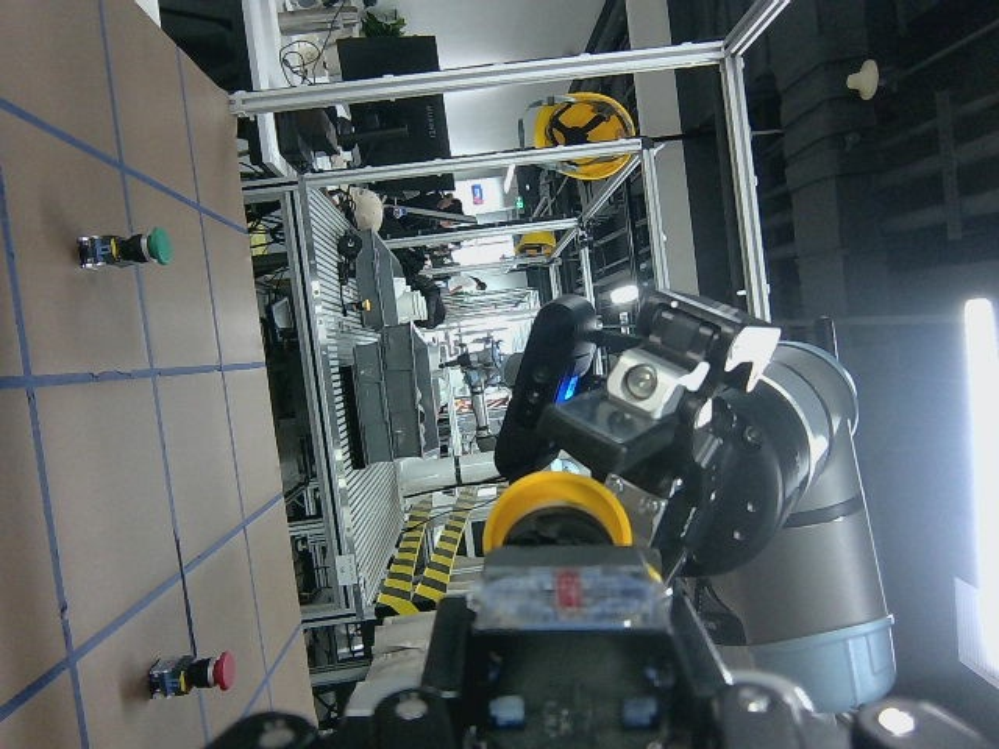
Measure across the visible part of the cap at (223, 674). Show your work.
Actual size: about 4.0 cm
Edge pixels: (223, 651), (223, 690)
Apparent size = 690 - 651 = 39 px
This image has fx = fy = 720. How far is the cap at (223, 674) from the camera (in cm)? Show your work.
Distance = focal length * actual size / apparent size = 720 * 4.0 / 39 = 73.8 cm
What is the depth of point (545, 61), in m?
1.390
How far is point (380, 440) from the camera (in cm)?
219.8
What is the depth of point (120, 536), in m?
0.731
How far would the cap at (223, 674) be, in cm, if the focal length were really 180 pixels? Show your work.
Distance = focal length * actual size / apparent size = 180 * 4.0 / 39 = 18.5 cm
